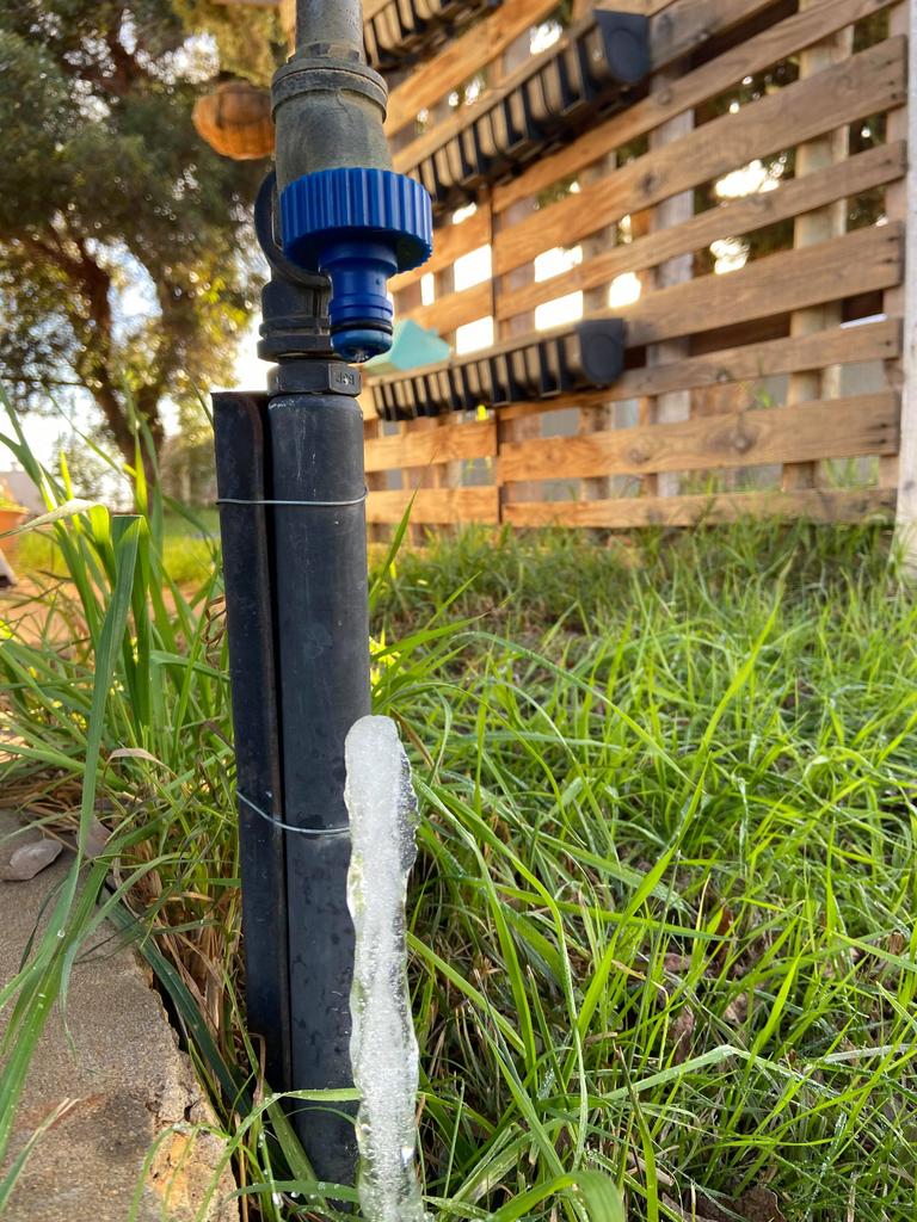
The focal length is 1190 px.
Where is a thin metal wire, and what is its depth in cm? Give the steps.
Location: (297, 503)
Endpoints: (216, 503), (364, 500)
Size in the image = sqrt((364 - 216)^2 + (503 - 500)^2) = 148 px
Actual size: about 7.3 cm
Depth = focal length * actual size / size in the image = 1190 * 7.3 / 148 = 58.7 cm
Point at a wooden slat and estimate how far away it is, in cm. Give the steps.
Location: (666, 241)
Endpoints: (399, 314), (898, 174)
Size in the image = sqrt((898 - 399)^2 + (314 - 174)^2) = 518 px
Actual size: about 87.3 cm
Depth = focal length * actual size / size in the image = 1190 * 87.3 / 518 = 200.6 cm
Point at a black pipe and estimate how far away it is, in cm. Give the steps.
Location: (317, 735)
Endpoints: (317, 394), (322, 1176)
Size in the image = sqrt((322 - 317)^2 + (1176 - 394)^2) = 782 px
Actual size: about 38.4 cm
Depth = focal length * actual size / size in the image = 1190 * 38.4 / 782 = 58.4 cm
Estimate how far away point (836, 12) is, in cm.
151.8
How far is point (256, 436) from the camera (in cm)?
58.8
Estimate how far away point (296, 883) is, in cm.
59.8
